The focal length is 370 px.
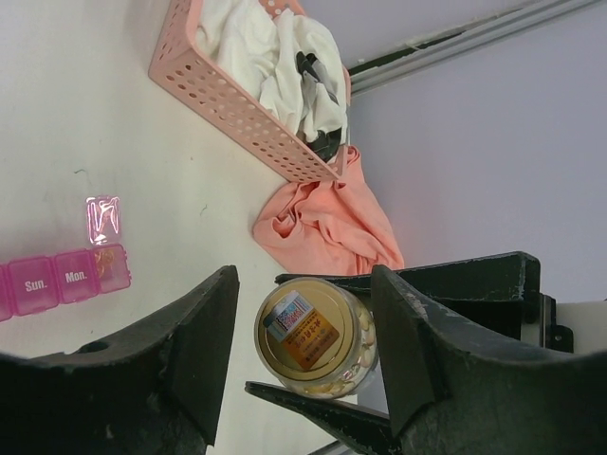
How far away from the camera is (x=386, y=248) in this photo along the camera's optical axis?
0.67 m

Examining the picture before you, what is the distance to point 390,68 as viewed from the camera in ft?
2.66

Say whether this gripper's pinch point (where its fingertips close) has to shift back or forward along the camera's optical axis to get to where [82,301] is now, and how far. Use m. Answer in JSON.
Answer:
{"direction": "forward", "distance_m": 0.155}

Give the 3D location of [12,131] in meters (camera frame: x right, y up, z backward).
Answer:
(-0.227, 0.073, -0.280)

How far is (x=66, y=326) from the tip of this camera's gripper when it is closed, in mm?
245

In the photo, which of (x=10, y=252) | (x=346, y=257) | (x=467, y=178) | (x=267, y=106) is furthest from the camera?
(x=467, y=178)

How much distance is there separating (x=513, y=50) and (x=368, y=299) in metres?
0.72

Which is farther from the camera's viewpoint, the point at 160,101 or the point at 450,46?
the point at 450,46

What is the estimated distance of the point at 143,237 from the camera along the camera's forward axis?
358 mm

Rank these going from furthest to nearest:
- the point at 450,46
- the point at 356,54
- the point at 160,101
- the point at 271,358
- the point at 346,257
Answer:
the point at 356,54 → the point at 450,46 → the point at 346,257 → the point at 160,101 → the point at 271,358

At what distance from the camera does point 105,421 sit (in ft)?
0.18

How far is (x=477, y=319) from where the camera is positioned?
16.7cm

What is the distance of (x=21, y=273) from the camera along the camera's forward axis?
9.93 inches

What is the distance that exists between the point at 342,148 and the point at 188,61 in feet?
0.88

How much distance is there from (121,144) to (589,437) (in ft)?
1.28

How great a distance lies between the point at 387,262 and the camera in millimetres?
664

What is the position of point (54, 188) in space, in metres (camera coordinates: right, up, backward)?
(-0.207, 0.032, -0.298)

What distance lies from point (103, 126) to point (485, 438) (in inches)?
14.87

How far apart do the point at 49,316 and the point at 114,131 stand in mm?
173

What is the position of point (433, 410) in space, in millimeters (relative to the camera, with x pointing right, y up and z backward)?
(26, -38, -76)

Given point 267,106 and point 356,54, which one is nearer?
point 267,106

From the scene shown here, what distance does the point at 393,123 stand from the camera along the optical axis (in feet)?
2.63

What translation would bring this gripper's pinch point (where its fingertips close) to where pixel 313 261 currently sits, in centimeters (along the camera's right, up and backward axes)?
(0.9, -3.3, -41.5)

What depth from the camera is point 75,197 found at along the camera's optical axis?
31.0 centimetres

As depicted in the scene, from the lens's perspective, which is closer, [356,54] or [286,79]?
[286,79]

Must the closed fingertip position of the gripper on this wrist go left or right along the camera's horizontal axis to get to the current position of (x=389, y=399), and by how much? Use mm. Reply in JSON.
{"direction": "right", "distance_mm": 28}

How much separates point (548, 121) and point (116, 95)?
663 mm
